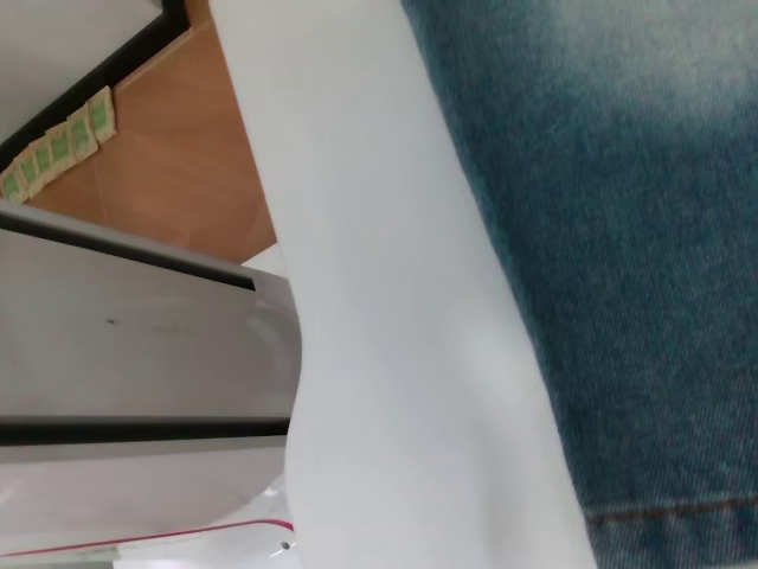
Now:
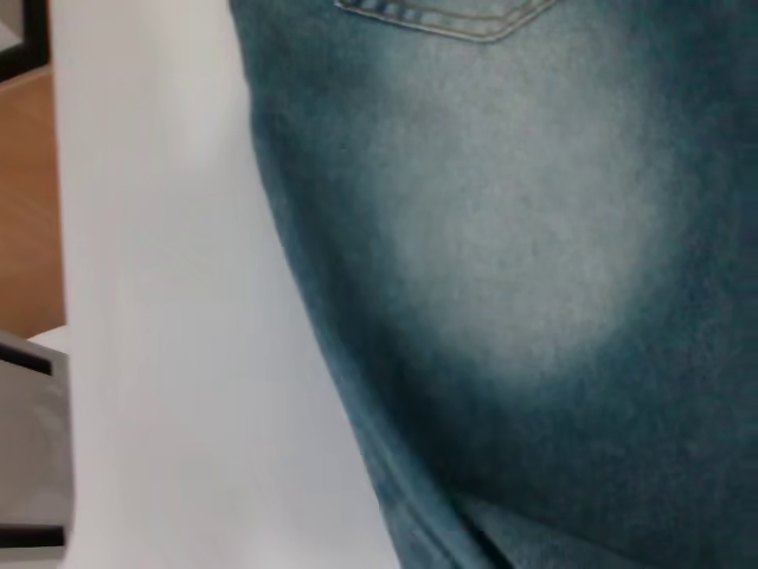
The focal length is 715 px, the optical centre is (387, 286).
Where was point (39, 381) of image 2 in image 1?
[247, 297]
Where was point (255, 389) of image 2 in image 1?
[437, 192]
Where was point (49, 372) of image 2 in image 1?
[253, 289]
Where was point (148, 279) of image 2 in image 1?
[319, 119]
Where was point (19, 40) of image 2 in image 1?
[160, 12]
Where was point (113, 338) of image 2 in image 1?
[300, 180]
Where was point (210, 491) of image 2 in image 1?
[415, 291]
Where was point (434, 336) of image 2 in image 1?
[609, 94]
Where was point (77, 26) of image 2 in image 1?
out of view
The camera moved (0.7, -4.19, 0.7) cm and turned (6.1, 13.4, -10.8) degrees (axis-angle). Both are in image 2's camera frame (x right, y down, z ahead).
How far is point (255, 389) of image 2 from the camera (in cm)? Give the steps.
Match in image 1: (437, 192)
Lens distortion: small
Corrected for the turn = (437, 192) rotated by (-6.1, -13.4, 10.8) degrees = (279, 263)
Parallax in y = 263 - 389 = -126 px
Pixels from centre = 263 - 286 = -23 px
Depth = (focal length * move down - pixels from centre * move ahead) / parallax = (715 * (-4.19) - (-23) * 0.7) / (-126) = (-2995.85 - (-16.1)) / (-126) = -2979.75 / (-126) = 23.6 cm
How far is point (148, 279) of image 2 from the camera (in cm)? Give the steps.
Match in image 1: (319, 119)
Lens distortion: small
Corrected for the turn = (319, 119) rotated by (-6.1, -13.4, 10.8) degrees = (174, 166)
Parallax in y = 166 - 279 = -113 px
Pixels from centre = 166 - 286 = -120 px
Depth = (focal length * move down - pixels from centre * move ahead) / parallax = (715 * (-4.19) - (-120) * 0.7) / (-113) = (-2995.85 - (-84)) / (-113) = -2911.85 / (-113) = 25.8 cm
